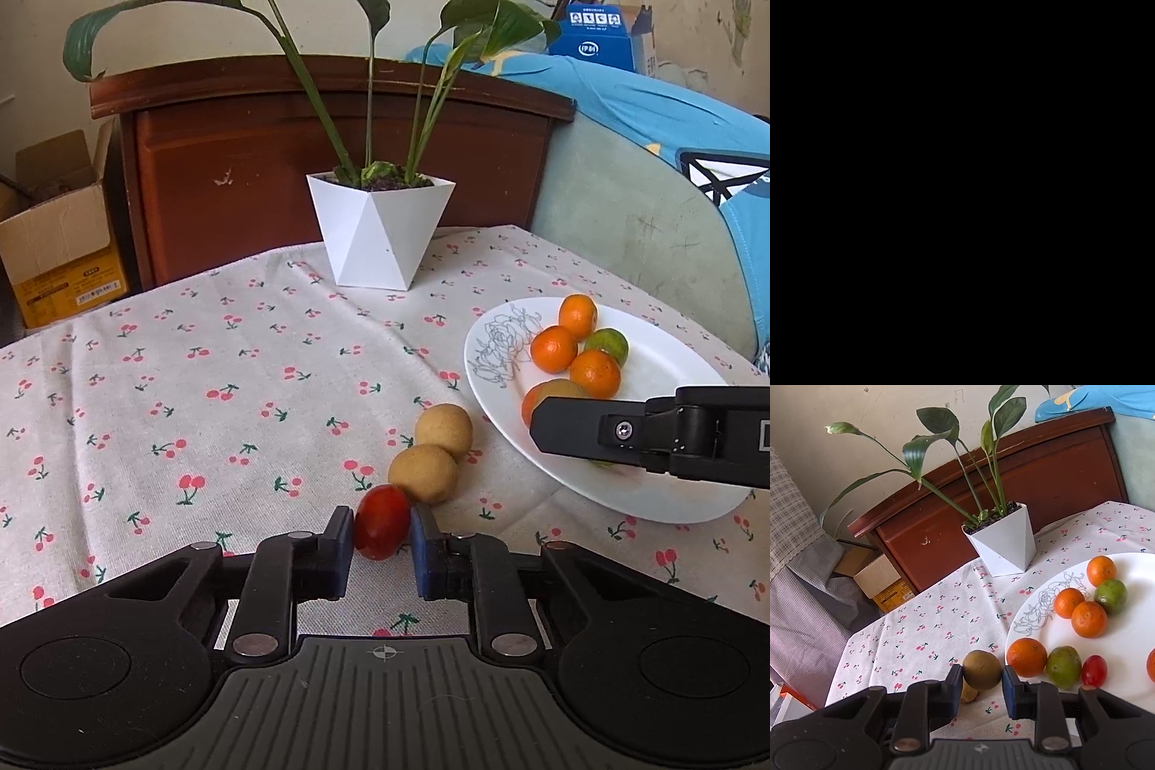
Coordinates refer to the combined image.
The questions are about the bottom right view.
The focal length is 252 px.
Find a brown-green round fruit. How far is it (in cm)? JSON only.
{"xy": [982, 670], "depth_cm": 13.4}
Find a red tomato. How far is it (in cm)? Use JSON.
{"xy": [1094, 671], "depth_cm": 16.0}
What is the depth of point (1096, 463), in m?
0.353
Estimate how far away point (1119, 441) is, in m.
0.320
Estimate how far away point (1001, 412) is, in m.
0.279
